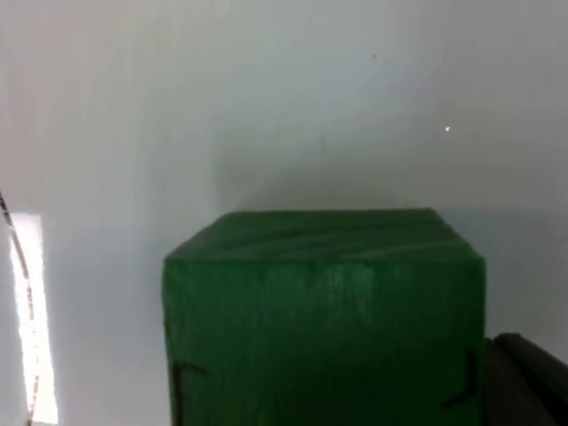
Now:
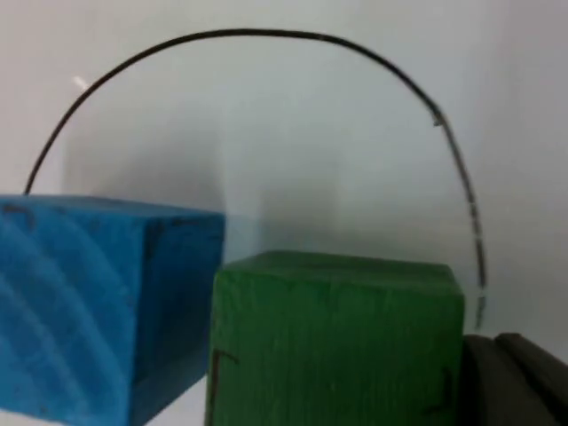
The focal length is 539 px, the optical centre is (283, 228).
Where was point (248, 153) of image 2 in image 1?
out of view
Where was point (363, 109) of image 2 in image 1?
out of view
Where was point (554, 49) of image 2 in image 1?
[54, 21]
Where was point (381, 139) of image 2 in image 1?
out of view
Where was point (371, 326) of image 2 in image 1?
moved
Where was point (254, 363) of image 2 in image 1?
moved
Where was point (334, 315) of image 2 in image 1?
moved
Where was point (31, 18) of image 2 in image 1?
out of view
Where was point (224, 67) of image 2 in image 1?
out of view
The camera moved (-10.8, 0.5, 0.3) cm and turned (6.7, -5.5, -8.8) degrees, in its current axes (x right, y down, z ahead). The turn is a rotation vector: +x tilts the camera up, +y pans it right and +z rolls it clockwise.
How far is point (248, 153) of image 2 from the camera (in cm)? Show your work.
Match in image 1: out of view, so can't triangulate
Depth: about 16.5 cm
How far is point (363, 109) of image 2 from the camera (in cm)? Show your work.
Match in image 1: out of view, so can't triangulate
Depth: about 15.7 cm
